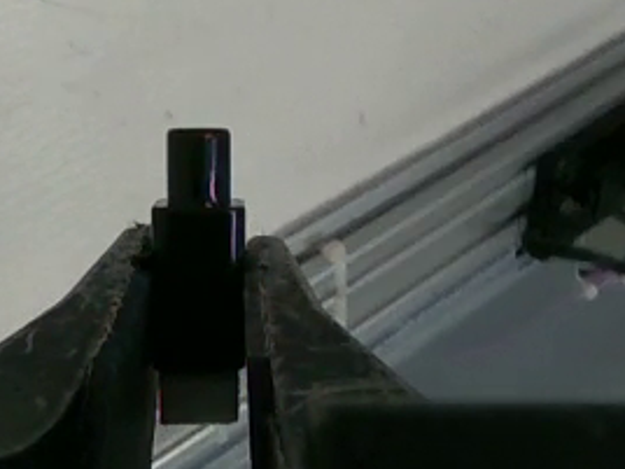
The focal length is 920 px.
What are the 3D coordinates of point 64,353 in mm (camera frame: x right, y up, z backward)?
(-25, -12, -93)

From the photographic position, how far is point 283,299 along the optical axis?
0.11 metres

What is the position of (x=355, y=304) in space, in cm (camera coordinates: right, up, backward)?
(1.8, -2.9, -40.4)

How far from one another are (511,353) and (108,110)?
1.172ft

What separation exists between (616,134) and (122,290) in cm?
40.1

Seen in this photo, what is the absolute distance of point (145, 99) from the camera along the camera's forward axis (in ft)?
0.85

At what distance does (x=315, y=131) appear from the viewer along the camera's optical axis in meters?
0.32

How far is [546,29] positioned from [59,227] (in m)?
0.23

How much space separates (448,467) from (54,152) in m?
0.23

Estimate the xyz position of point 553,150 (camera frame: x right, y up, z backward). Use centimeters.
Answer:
(11.5, 4.1, -44.6)

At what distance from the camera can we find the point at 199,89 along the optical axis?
0.27 meters

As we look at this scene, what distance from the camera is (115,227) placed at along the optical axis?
28.0cm

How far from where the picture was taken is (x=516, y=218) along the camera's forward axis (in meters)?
0.47

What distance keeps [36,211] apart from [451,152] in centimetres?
19.2

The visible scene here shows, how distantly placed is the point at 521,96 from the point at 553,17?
37mm

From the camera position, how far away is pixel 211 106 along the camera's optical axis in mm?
279

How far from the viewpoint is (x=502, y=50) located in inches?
14.71

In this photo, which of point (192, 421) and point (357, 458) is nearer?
point (357, 458)

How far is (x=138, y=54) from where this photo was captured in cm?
25.0
